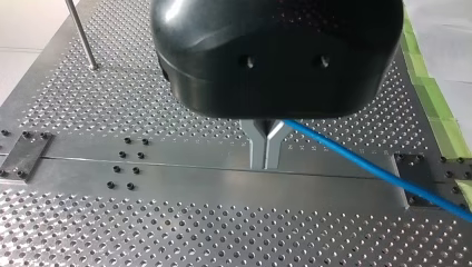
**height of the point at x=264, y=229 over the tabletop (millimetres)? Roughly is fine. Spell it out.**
zero millimetres

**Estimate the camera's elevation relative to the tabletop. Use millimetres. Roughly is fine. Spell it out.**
four hundred forty millimetres

